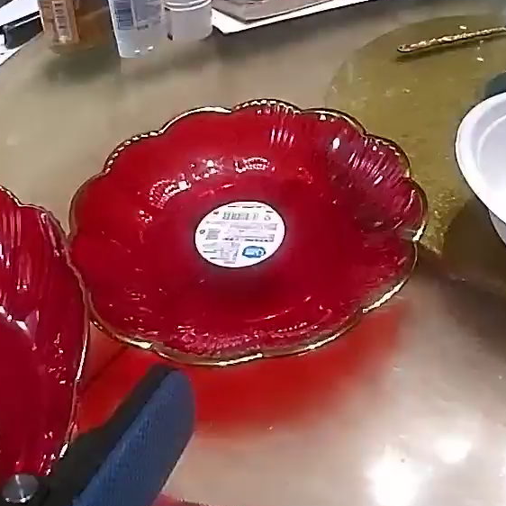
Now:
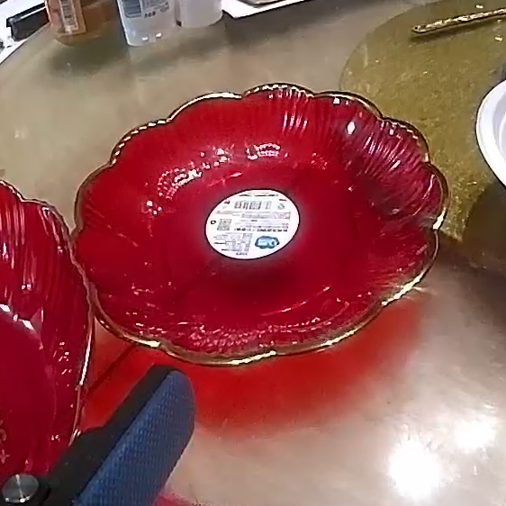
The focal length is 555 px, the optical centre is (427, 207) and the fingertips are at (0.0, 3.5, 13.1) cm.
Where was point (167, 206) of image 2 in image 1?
[158, 215]
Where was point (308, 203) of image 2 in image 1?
[293, 214]
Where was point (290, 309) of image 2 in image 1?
[275, 315]
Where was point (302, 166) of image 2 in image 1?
[288, 179]
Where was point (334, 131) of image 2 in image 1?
[319, 147]
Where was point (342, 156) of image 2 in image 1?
[327, 170]
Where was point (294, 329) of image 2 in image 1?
[281, 334]
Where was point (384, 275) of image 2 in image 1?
[367, 284]
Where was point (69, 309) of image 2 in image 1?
[64, 310]
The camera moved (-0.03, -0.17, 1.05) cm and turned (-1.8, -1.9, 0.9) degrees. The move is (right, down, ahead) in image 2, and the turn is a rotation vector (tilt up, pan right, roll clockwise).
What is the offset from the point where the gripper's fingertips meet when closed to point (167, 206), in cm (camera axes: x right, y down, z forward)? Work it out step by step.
In image 1: (158, 215)
Lens distortion: too large to triangulate
Depth ~ 23.2 cm
Right of the camera ~ -11.8 cm
Down from the camera ~ 0.0 cm
Offset = (right, down, depth) - fingertips = (-11.8, 0.0, 23.2) - (0.0, 3.5, 13.1) = (-11.8, -3.5, 10.1) cm
Would closing now pinch that exact spot? no
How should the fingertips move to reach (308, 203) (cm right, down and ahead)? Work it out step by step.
In image 1: (293, 214)
Lens distortion: small
Corrected for the turn = (293, 214) rotated by (1.8, 1.9, -0.9) degrees = (312, 199)
Shift in x = 312 - 308 = 4 px, too small to triangulate
Depth ~ 24.9 cm
Right of the camera = (x - centre x) * depth / focal length = (308 - 427) * 24.9 / 555 = -5.3 cm
Down from the camera = (y - centre y) * depth / focal length = (203 - 207) * 24.9 / 555 = -0.2 cm
Offset = (right, down, depth) - fingertips = (-5.3, -0.2, 24.9) - (0.0, 3.5, 13.1) = (-5.3, -3.7, 11.8) cm
Would closing now pinch that exact spot? no
